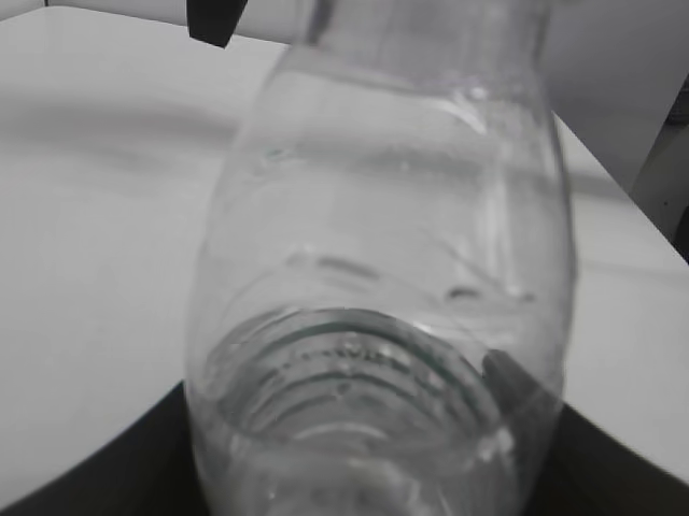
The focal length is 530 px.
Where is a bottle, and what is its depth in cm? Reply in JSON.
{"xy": [381, 301], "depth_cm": 24.8}
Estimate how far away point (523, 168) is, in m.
0.41
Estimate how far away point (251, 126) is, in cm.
39.6
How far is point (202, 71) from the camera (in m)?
0.50
